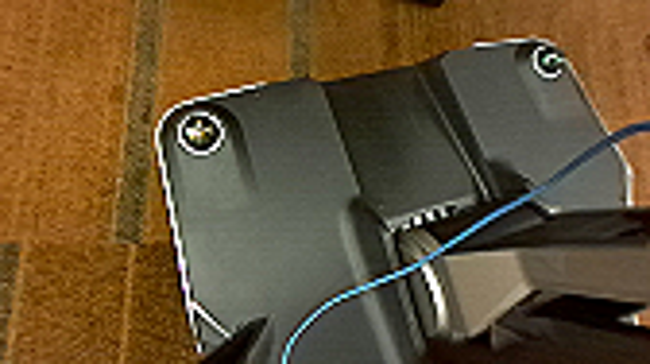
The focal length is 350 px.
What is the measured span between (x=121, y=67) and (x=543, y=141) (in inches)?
30.23

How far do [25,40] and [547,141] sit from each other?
940mm

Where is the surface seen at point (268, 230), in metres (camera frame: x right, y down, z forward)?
(-0.065, 0.056, 0.408)

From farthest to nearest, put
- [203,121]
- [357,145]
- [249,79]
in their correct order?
[249,79] → [357,145] → [203,121]

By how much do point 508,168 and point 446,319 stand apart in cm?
24.6

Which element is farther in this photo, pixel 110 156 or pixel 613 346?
pixel 110 156

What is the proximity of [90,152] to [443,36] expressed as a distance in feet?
2.718

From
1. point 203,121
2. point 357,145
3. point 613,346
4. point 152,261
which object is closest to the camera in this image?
point 613,346

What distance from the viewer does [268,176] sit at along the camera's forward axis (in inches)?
16.88

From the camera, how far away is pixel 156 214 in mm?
663

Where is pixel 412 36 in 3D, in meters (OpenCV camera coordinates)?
(0.213, -0.356, 0.859)

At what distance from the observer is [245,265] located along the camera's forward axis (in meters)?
0.394

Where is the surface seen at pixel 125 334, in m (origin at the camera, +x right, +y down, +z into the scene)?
(-0.351, 0.270, 0.619)

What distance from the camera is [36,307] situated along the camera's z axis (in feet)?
1.979

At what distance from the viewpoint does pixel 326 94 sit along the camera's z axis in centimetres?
52.1

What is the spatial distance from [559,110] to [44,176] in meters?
0.884

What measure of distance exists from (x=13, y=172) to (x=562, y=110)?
938 millimetres

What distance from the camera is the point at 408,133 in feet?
1.673

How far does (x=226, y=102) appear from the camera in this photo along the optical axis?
1.475 feet

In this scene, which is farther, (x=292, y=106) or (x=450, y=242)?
(x=292, y=106)

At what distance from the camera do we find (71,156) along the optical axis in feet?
2.154

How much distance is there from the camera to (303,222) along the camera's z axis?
0.415 m
